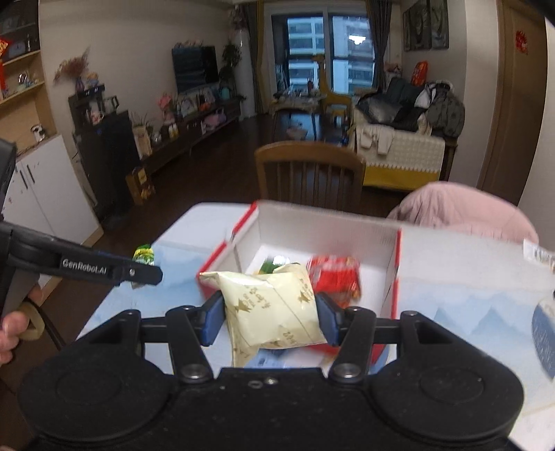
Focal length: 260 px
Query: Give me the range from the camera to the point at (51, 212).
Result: Roughly 4.5 feet from the viewpoint.
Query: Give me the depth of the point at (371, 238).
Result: 1.5 feet from the camera.
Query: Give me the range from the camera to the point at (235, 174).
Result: The point at (235, 174) sits about 8.4 feet away.
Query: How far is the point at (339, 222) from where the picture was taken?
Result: 1.5 feet, roughly.
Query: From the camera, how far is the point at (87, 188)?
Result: Looks like 6.3 feet.
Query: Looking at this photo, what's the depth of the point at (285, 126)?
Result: Roughly 12.1 feet from the viewpoint.
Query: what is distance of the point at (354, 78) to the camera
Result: Close to 12.8 feet.
